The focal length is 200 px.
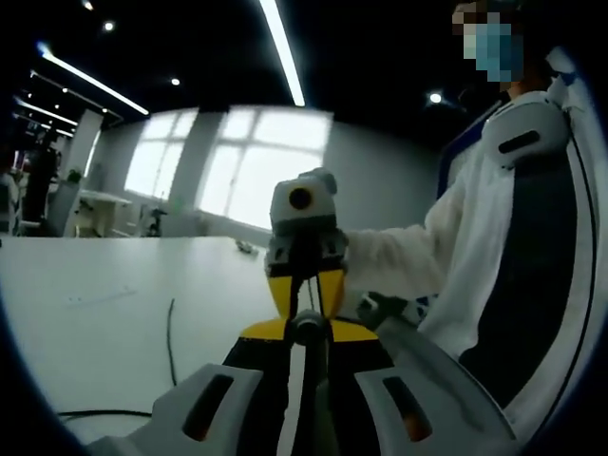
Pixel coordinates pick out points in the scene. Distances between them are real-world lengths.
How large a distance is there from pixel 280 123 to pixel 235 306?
2639mm

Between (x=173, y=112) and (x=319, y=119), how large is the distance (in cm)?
290.6

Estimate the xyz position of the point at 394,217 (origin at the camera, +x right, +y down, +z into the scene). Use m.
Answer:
(1.113, -0.156, 2.395)

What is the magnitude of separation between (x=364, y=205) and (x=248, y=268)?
68.61 inches

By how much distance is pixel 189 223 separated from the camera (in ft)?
5.186

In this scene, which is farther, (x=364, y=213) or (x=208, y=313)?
(x=364, y=213)

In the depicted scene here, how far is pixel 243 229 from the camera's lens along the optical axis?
8.623 ft

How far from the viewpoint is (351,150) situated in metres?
2.470

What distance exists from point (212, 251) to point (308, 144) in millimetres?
1907

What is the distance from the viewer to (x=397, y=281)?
33.4cm

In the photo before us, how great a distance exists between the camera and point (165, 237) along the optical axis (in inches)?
51.19

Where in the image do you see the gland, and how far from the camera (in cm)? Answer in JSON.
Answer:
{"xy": [309, 328], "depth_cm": 10.9}

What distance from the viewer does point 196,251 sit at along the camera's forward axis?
117.2cm

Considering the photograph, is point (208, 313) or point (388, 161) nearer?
point (208, 313)

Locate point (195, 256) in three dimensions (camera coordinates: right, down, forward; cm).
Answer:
(-65.5, 16.2, 104.3)

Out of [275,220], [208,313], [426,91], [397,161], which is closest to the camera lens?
[275,220]

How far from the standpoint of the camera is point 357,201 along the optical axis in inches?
96.53

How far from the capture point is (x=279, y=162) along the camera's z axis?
258.2 centimetres
